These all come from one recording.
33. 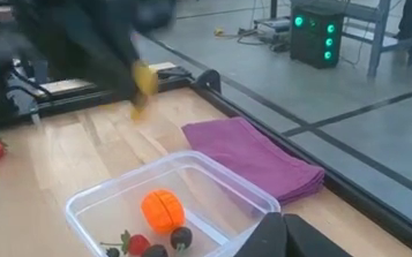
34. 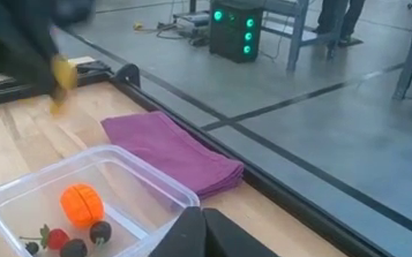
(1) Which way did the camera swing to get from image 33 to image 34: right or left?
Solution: Right.
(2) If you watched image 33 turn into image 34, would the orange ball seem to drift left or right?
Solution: Left.
